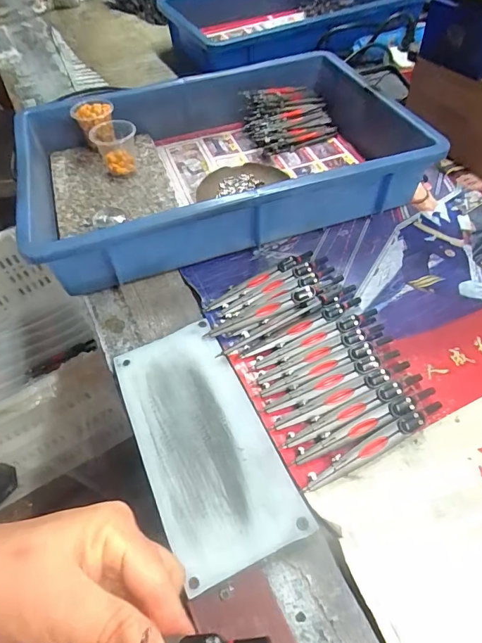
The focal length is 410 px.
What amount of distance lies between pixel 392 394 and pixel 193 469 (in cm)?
16.8

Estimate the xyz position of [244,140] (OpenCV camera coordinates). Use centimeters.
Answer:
(0.5, -25.9, 58.3)

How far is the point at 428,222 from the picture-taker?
0.473 meters

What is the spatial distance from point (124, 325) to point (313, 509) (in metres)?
0.237

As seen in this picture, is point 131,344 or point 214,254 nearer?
point 131,344

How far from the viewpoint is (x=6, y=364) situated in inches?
29.63

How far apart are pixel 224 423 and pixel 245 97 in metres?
0.479

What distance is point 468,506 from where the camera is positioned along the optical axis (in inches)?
11.31

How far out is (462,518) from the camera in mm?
282

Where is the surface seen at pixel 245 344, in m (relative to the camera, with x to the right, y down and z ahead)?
(0.004, 0.021, 0.367)

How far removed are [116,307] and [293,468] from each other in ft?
0.765

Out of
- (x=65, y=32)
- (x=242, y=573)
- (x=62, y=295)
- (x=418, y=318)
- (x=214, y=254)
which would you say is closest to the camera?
(x=242, y=573)

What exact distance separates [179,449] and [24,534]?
126 millimetres

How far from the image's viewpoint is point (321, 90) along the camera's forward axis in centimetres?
61.0

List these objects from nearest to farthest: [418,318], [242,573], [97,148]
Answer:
1. [242,573]
2. [418,318]
3. [97,148]

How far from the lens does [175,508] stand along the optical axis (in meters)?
0.288

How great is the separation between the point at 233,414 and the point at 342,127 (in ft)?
1.502

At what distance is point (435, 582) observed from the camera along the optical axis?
0.261 metres

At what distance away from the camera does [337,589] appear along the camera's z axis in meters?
0.260

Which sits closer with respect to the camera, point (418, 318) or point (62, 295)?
point (418, 318)

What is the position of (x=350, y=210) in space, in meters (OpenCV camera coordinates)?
(0.123, -0.124, 0.455)

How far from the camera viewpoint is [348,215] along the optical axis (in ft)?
1.512

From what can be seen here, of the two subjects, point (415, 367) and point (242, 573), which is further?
point (415, 367)
